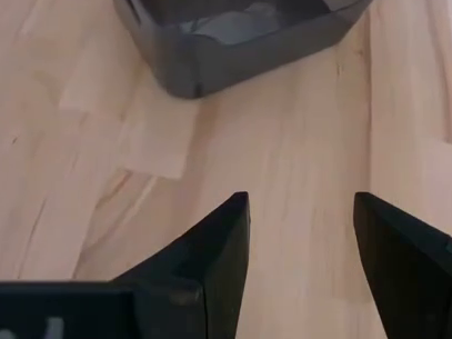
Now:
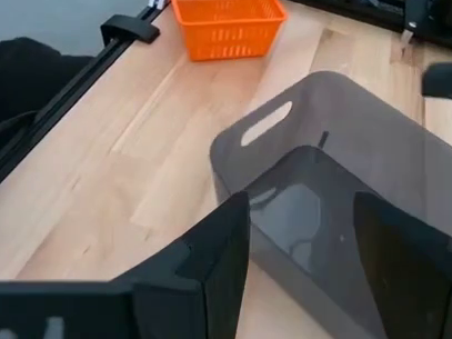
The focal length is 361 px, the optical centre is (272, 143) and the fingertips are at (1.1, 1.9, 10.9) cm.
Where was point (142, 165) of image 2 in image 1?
[63, 45]
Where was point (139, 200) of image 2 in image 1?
[65, 83]
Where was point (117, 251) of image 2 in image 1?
[48, 138]
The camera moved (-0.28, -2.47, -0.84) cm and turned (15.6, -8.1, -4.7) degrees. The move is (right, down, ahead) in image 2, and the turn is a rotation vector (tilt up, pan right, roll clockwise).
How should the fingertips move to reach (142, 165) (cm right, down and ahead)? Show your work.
Same point in image 1: (63, 45)
Lens distortion: small
Without the rotation = (63, 45) rotated by (-15.6, 8.1, 4.7) degrees = (137, 136)
Shift in y = 136 - 165 = -29 px
Pixels from centre = 136 - 143 = -7 px
Depth = (focal length × move down - pixels from centre × move ahead) / shift = (361 × (-2.47) - (-7) × (-0.84)) / (-29) = (-891.67 - 5.88) / (-29) = -897.55 / (-29) = 30.9 cm
Right of the camera = (x - centre x) × depth / focal length = (142 - 272) × 30.9 / 361 = -11.1 cm
Down from the camera = (y - centre y) × depth / focal length = (165 - 143) × 30.9 / 361 = 1.9 cm
Offset = (right, down, depth) - fingertips = (-11.1, 1.9, 30.9) - (1.1, 1.9, 10.9) = (-12.2, 0.0, 20.0) cm
Would closing now pinch that exact spot? no
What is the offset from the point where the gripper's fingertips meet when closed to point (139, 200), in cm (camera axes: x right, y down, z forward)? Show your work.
Same point in image 1: (65, 83)
Lens distortion: small
Without the rotation = (65, 83) rotated by (-15.6, 8.1, 4.7) degrees = (132, 169)
Shift in y = 169 - 200 = -31 px
Pixels from centre = 169 - 143 = 26 px
Depth = (focal length × move down - pixels from centre × move ahead) / shift = (361 × (-2.47) - 26 × (-0.84)) / (-31) = (-891.67 - (-21.84)) / (-31) = -869.83 / (-31) = 28.1 cm
Right of the camera = (x - centre x) × depth / focal length = (139 - 272) × 28.1 / 361 = -10.4 cm
Down from the camera = (y - centre y) × depth / focal length = (200 - 143) × 28.1 / 361 = 4.4 cm
Offset = (right, down, depth) - fingertips = (-10.4, 4.4, 28.1) - (1.1, 1.9, 10.9) = (-11.5, 2.5, 17.2) cm
Would closing now pinch that exact spot? no
